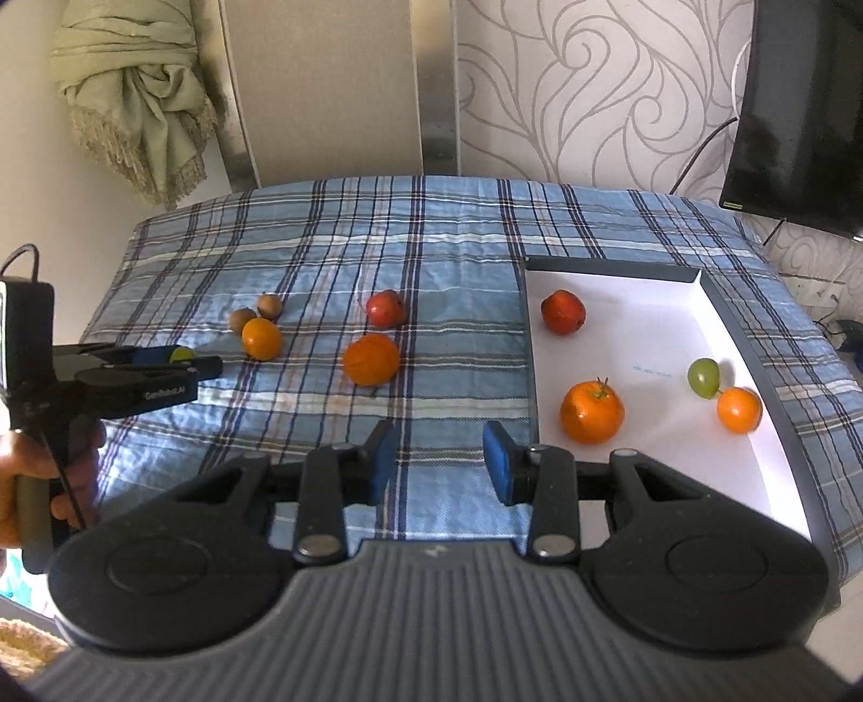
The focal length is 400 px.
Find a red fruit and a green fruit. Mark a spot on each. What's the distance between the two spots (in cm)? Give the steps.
Red fruit: at (562, 312), depth ~ 29.3 cm
Green fruit: at (704, 378), depth ~ 23.8 cm
Difference across the image ~ 10.7 cm
Depth difference = 29.3 - 23.8 = 5.5 cm
Total distance = sqrt(difference across the image**2 + depth difference**2) = sqrt(10.7**2 + 5.5**2) = 12.0 cm
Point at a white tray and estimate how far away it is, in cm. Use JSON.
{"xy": [648, 324], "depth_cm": 30.5}
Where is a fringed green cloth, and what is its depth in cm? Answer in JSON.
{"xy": [141, 98], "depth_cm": 38.1}
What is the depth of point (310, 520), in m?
0.062
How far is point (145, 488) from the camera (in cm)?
21.0
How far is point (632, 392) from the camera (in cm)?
25.8
